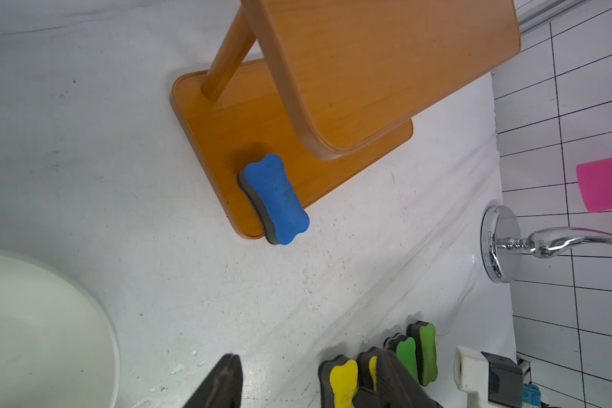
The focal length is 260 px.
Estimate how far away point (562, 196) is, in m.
0.553
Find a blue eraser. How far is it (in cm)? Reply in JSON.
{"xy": [264, 182], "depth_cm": 21.4}
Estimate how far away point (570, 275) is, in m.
0.548
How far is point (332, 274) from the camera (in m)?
0.288
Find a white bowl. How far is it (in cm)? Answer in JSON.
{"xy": [20, 353], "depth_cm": 15.1}
